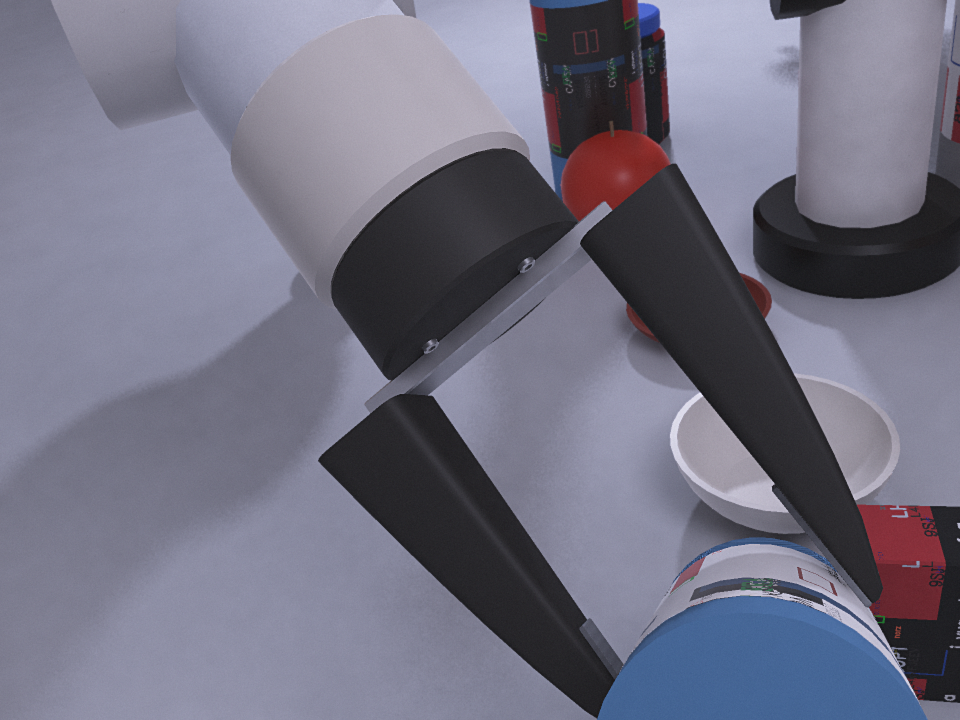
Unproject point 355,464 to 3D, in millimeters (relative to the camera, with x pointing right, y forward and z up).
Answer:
(-34, 238, -28)

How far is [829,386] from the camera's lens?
1.332 ft

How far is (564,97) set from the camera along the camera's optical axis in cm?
64.1

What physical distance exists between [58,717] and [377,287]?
0.872 ft

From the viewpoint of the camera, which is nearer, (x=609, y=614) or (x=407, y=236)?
(x=407, y=236)

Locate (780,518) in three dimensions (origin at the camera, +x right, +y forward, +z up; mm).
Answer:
(119, 350, -63)

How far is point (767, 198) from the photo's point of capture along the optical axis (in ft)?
1.867

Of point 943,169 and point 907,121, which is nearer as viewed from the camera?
point 907,121

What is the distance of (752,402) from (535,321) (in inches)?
13.84

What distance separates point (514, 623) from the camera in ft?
0.747

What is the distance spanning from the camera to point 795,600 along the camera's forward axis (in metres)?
0.164

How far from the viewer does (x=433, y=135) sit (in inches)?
8.72

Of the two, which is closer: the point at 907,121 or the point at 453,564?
the point at 453,564

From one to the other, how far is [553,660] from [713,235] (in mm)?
114

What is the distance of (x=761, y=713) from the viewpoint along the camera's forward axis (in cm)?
15.0

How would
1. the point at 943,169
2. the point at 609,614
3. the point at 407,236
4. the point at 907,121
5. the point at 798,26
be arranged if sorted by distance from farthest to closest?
1. the point at 798,26
2. the point at 943,169
3. the point at 907,121
4. the point at 609,614
5. the point at 407,236

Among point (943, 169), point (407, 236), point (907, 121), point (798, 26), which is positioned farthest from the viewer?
point (798, 26)

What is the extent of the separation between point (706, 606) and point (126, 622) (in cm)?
32.5

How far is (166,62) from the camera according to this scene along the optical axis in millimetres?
257

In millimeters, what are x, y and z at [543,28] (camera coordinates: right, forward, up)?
(45, 623, 233)

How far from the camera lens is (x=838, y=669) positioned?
147 millimetres

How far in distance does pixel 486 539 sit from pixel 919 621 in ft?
0.513
